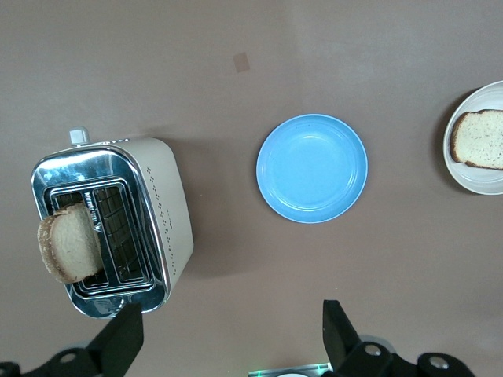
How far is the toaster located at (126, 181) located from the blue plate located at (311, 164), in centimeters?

31.9 cm

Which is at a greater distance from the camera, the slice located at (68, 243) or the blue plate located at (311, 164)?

the blue plate

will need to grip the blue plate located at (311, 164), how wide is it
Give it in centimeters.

19.9 cm

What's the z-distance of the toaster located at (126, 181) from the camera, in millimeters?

394 mm

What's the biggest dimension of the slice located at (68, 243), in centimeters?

9.6 cm

